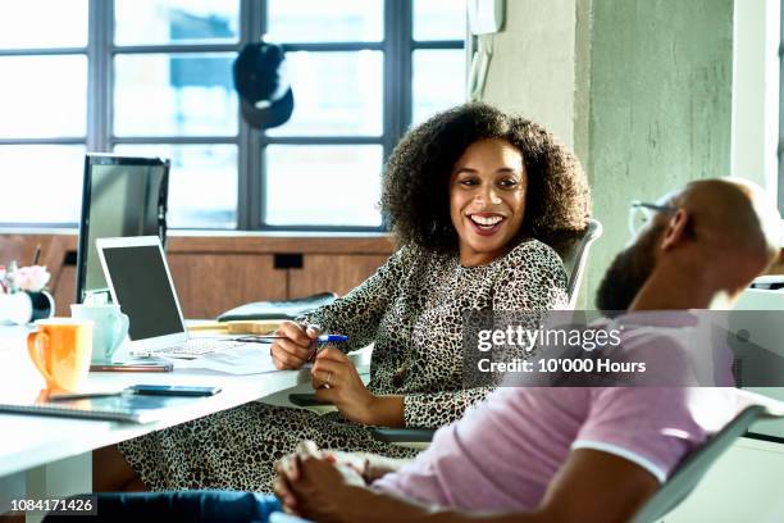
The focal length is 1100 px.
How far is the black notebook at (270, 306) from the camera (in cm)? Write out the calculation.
Opposite edges: (217, 317), (332, 302)
Physical span ~ 35.8 cm
Apparent span = sqrt((332 - 217)**2 + (317 - 302)**2) = 116 px
Distance = focal length * physical span / apparent span = 1100 * 35.8 / 116 = 339.5 cm
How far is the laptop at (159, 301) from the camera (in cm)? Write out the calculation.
Opposite edges: (144, 235), (188, 359)
Physical span ~ 28.4 cm
Apparent span = sqrt((188 - 144)**2 + (359 - 235)**2) = 132 px
Distance = focal length * physical span / apparent span = 1100 * 28.4 / 132 = 236.7 cm
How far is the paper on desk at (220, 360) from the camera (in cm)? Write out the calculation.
Opposite edges: (174, 365), (271, 357)
Physical span ~ 19.5 cm
Apparent span = sqrt((271 - 174)**2 + (365 - 357)**2) = 97 px
Distance = focal length * physical span / apparent span = 1100 * 19.5 / 97 = 221.1 cm
